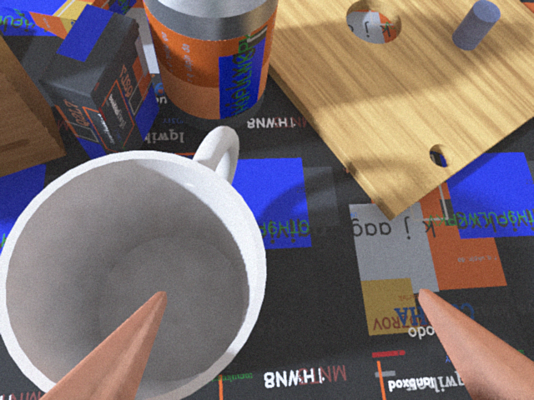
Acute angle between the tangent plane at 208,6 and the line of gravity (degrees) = 36
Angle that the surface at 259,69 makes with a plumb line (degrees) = 0
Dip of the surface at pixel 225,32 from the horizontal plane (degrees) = 90
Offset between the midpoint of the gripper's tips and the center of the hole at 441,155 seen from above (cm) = 14.8
